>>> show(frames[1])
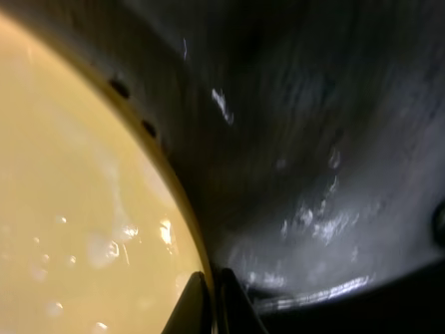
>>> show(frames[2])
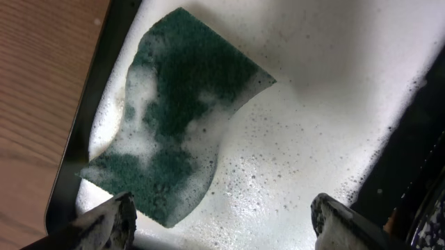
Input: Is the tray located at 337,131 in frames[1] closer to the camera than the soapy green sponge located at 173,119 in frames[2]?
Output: yes
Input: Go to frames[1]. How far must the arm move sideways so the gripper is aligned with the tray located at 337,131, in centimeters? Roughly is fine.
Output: right by 3 cm
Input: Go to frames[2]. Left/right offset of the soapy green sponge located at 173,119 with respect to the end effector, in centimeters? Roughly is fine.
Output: left by 3 cm
